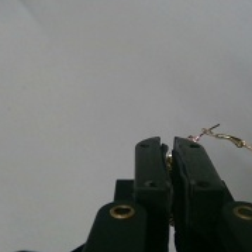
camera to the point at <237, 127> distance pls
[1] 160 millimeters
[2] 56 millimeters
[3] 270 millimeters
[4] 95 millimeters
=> [1]
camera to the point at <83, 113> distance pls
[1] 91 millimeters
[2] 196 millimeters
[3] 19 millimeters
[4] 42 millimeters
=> [2]
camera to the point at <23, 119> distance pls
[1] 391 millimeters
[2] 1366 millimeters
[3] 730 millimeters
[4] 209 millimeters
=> [4]
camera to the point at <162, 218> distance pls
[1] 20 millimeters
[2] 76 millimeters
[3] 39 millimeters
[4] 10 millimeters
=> [2]
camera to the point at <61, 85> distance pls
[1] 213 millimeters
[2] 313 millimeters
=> [1]
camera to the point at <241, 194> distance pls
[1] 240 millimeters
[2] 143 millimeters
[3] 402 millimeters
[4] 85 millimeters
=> [2]
